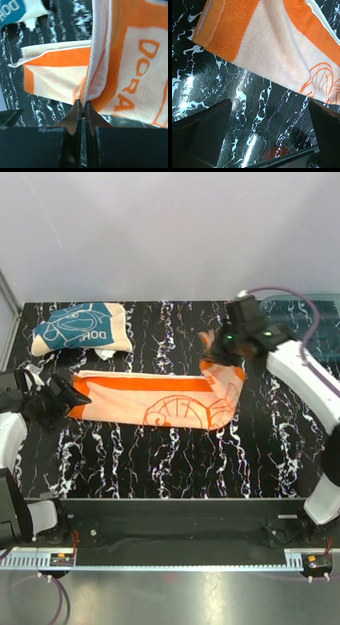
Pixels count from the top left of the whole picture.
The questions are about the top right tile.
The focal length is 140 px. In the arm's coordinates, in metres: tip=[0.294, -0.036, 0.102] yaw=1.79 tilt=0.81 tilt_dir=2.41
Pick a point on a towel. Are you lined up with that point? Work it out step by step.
Towel: at (275, 56)
Spot straight below the gripper: (231, 77)
Error right in the picture ≈ 0.072 m
Error up in the picture ≈ 0.027 m
Picture right, in the arm's axes = (cos(yaw), sin(yaw)) = (cos(1.79), sin(1.79)) = (-0.217, 0.976)
Picture up, in the arm's axes = (-sin(yaw), cos(yaw)) = (-0.976, -0.217)
Move = error right × picture right + error up × picture up = 0.072 × (-0.217, 0.976) + 0.027 × (-0.976, -0.217) = (-0.042, 0.064) m
Target = tip + move = (0.294, -0.036) + (-0.042, 0.064) = (0.252, 0.028) m
Distance to move = √((-0.042)² + 0.064²) = 0.077 m
Lined up (within 0.02 m)? 0.077 ≥ 0.02, so no
